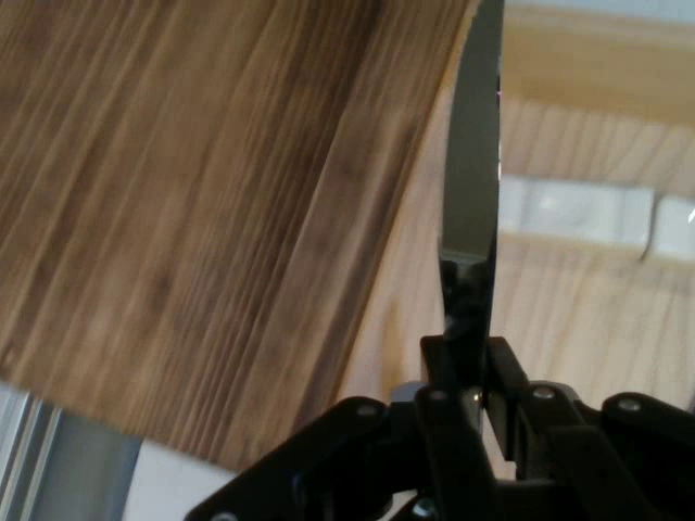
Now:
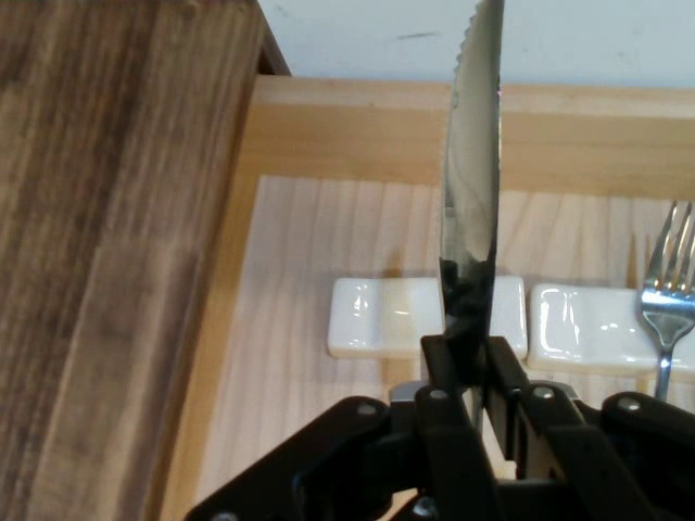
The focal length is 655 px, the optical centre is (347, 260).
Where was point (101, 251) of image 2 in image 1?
[346, 113]
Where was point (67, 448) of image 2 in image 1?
[314, 241]
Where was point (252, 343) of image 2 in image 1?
[420, 216]
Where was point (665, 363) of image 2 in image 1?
out of view
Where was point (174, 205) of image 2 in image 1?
[403, 86]
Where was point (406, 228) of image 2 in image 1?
[559, 143]
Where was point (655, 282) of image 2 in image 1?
out of view
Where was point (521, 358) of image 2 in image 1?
[642, 251]
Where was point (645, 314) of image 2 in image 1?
out of view
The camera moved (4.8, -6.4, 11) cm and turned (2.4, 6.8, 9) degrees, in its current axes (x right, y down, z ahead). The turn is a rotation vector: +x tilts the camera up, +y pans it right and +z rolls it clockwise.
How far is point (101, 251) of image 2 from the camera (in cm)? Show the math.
Same point in image 1: (346, 113)
Lens distortion: small
With the camera's turn undone = (346, 113) rotated by (-2.4, -6.8, -9) degrees = (248, 148)
Shift in x = 248 - 101 = 147 px
Pixels from centre = 248 - 347 = -99 px
Depth = (focal length · move right - pixels from centre · move ahead) / shift = (655 · 4.8 - (-99) · 11) / 147 = (3144 - (-1089)) / 147 = 4233 / 147 = 28.8 cm
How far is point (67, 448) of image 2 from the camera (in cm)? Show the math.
Same point in image 1: (314, 241)
Lens distortion: small
With the camera's turn undone = (314, 241) rotated by (-2.4, -6.8, -9) degrees = (235, 280)
Shift in x = 235 - 67 = 168 px
Pixels from centre = 235 - 347 = -112 px
Depth = (focal length · move right - pixels from centre · move ahead) / shift = (655 · 4.8 - (-112) · 11) / 168 = (3144 - (-1232)) / 168 = 4376 / 168 = 26.0 cm
